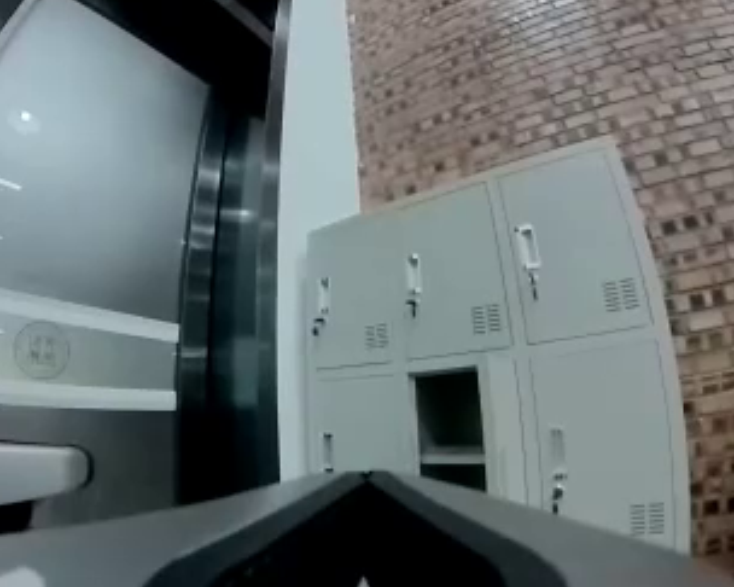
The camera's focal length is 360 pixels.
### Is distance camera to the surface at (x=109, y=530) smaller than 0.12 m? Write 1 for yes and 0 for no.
1

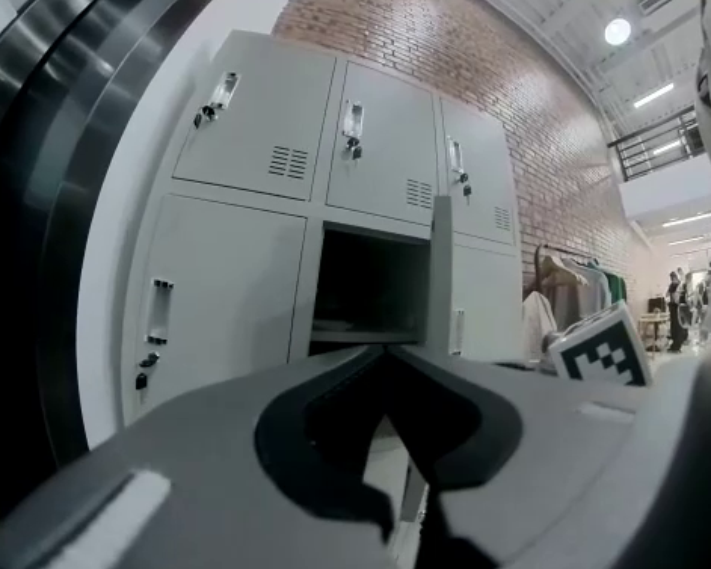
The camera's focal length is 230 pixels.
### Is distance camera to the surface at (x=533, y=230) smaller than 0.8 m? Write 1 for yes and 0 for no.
0

